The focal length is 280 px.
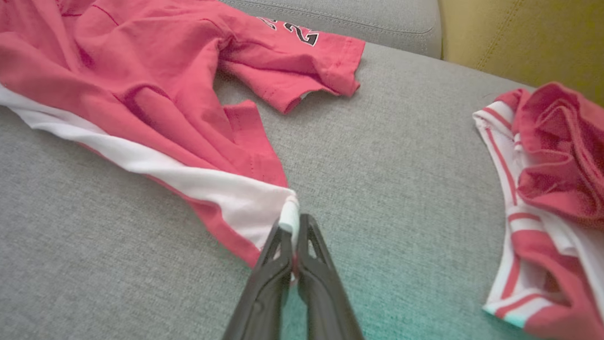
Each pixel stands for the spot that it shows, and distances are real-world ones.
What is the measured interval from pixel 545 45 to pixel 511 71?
0.148 ft

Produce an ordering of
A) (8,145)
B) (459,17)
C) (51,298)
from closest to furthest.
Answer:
1. (51,298)
2. (8,145)
3. (459,17)

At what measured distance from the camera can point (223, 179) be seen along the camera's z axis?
11.3 cm

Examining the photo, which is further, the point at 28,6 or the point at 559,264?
the point at 28,6

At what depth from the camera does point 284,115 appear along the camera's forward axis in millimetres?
177

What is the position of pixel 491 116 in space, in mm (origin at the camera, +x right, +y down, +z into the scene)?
(126, -35, 190)

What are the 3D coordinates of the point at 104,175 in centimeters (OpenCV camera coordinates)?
(-9.8, 0.2, 13.3)

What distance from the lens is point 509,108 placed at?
0.618 feet

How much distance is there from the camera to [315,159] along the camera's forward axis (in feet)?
0.50

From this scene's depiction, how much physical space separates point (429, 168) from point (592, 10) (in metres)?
0.35

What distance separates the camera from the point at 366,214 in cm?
13.3

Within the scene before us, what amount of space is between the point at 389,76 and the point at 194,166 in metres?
0.18

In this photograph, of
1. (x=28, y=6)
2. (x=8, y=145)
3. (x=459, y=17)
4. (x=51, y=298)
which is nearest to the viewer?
(x=51, y=298)

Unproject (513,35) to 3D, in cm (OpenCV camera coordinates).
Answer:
(27.2, -17.3, 37.4)

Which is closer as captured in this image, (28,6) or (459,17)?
(28,6)

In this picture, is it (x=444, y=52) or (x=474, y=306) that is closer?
(x=474, y=306)

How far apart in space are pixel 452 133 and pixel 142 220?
0.619 feet

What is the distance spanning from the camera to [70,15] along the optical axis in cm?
20.0

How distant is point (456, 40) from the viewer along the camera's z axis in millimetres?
475

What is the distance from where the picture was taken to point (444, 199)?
0.14 meters

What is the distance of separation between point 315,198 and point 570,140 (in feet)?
0.42

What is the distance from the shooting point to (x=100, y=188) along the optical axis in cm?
12.7

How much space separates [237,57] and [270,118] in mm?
52
